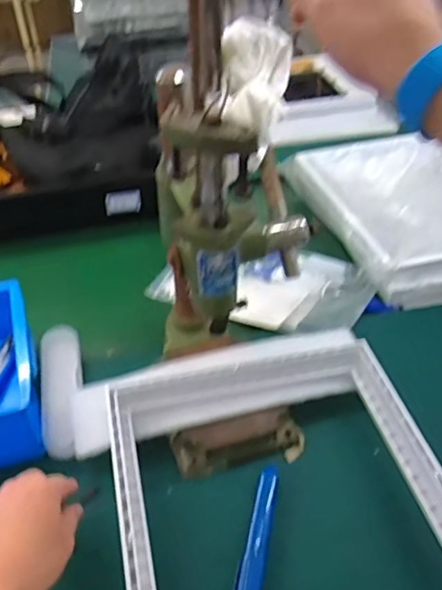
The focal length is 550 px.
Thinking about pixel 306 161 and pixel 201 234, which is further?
pixel 306 161

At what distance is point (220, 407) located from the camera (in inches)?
21.89

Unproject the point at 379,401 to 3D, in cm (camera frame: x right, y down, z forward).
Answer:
(15.2, 10.4, 53.9)

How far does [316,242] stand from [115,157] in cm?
35.0

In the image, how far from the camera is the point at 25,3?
242.3 centimetres

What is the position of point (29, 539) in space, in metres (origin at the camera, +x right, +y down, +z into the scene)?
(-0.132, 0.169, 0.360)

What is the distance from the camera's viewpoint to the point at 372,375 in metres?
0.553

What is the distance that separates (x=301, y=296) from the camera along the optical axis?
2.399 feet

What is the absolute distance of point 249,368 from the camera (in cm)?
56.0

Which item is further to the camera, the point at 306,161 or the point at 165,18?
the point at 165,18

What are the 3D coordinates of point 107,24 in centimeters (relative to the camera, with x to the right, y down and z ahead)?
(-24.8, -58.2, 121.1)

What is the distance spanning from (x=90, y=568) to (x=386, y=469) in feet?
0.969

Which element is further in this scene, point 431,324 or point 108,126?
point 108,126

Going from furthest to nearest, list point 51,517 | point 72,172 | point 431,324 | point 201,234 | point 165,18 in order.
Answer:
point 165,18, point 72,172, point 431,324, point 201,234, point 51,517

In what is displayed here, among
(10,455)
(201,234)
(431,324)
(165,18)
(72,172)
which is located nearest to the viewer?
(201,234)

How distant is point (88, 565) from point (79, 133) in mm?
648

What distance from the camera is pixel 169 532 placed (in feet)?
1.611

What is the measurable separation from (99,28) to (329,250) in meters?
0.753

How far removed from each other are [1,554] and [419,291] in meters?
0.550

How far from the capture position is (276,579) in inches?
19.70

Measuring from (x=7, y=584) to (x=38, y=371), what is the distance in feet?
0.974

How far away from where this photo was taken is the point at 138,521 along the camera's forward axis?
1.460 ft

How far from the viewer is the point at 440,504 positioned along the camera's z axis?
458 mm
